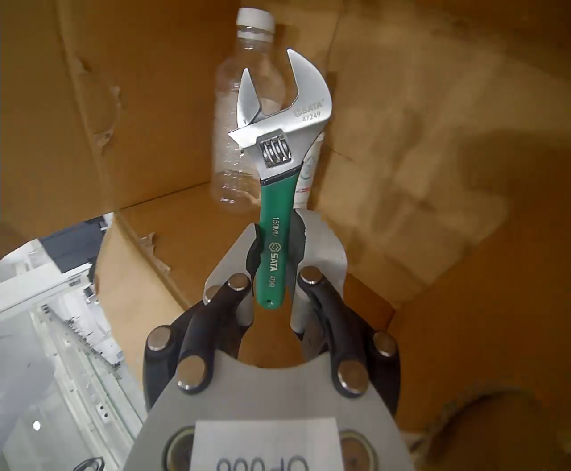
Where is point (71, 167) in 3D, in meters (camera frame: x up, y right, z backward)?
(0.055, -0.180, -0.177)

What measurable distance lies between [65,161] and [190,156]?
116 mm

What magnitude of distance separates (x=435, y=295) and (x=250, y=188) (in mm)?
202

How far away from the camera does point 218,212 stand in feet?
0.862

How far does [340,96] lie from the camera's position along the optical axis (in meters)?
0.171

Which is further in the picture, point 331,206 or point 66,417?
point 66,417

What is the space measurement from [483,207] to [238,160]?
0.209m

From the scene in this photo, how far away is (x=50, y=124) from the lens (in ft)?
0.491

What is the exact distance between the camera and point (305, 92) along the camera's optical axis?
3.51 inches

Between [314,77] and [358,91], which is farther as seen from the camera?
[358,91]

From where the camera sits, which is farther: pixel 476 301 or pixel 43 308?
pixel 43 308

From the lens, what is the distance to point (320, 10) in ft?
0.508

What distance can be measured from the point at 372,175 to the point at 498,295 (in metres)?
0.118

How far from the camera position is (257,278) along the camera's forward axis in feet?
0.439

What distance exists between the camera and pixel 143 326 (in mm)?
205

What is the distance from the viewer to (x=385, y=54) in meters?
0.141

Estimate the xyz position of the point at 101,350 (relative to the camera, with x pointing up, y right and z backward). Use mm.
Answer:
(-2971, -4321, -4997)

